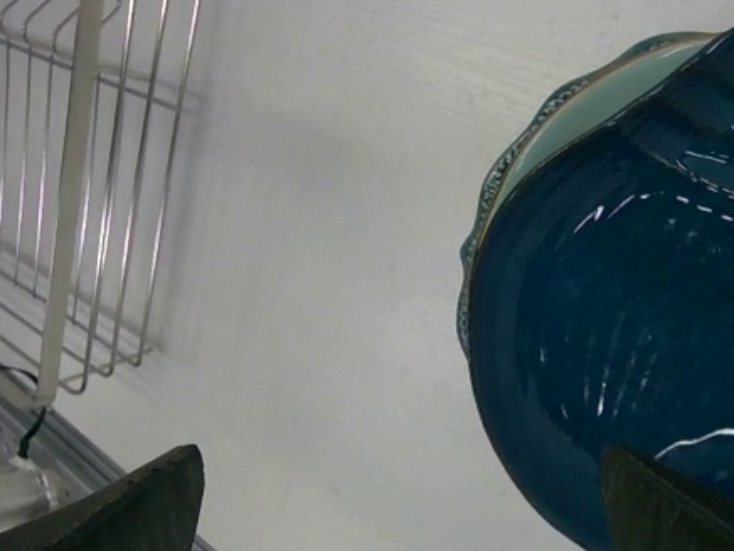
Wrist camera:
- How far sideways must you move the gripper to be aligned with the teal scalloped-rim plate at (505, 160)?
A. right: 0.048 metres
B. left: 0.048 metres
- A. right: 0.048 metres
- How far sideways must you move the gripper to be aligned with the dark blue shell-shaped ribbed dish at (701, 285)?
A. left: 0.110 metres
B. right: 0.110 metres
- B. right: 0.110 metres
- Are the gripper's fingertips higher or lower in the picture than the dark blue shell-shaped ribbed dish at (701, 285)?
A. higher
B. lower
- B. lower
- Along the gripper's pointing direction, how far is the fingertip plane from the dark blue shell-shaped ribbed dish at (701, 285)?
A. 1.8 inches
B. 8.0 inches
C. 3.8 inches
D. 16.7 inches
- C. 3.8 inches
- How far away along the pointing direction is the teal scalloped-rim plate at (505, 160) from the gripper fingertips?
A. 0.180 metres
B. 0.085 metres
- A. 0.180 metres
